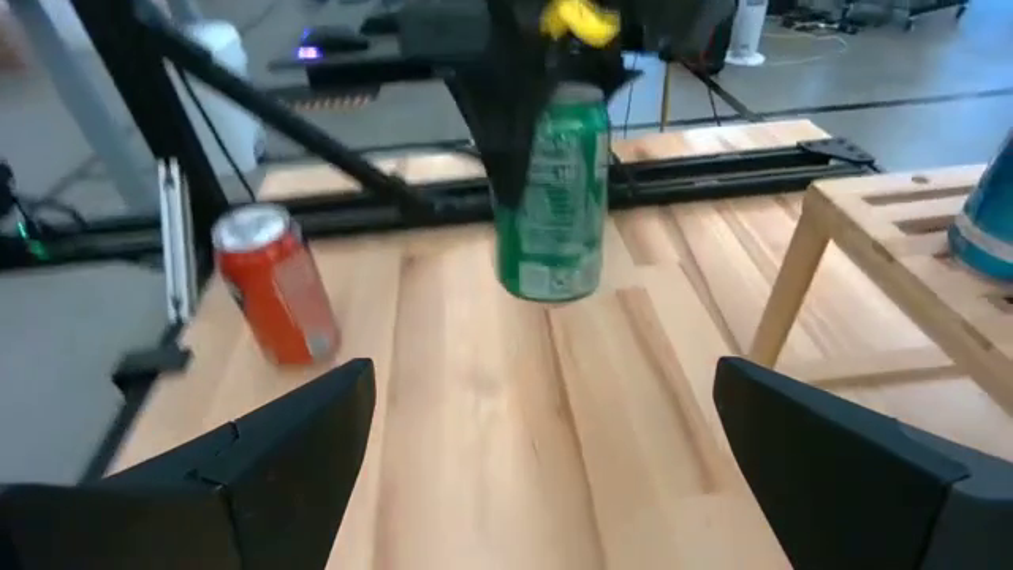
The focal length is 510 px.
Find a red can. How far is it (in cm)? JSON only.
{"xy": [265, 262], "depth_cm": 35.9}
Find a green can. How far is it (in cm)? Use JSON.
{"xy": [550, 228], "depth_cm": 29.0}
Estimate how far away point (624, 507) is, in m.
0.32
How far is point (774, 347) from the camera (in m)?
0.35
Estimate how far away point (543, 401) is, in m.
0.39
